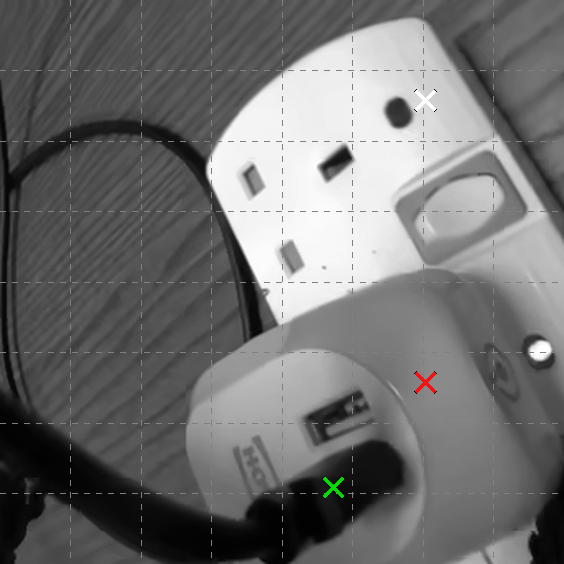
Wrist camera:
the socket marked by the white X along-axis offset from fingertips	0.044 meters
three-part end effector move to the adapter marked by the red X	right 0.020 meters; up 0.027 meters; back 0.005 meters
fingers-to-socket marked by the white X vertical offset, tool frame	up 0.062 meters
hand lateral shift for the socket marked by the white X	right 0.028 meters
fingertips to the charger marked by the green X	0.030 meters
